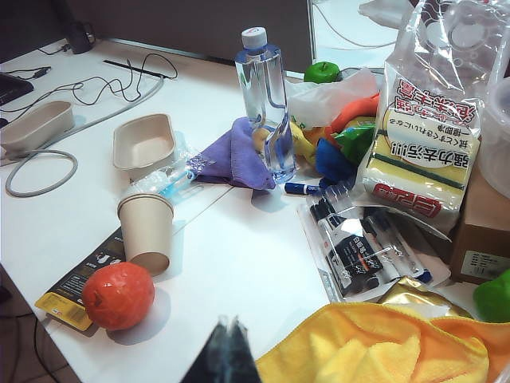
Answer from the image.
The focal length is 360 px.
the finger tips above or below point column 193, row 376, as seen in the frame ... above
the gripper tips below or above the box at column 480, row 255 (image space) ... below
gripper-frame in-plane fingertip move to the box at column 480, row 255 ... 232 mm right, then 172 mm down
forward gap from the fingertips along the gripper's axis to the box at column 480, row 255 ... 228 mm
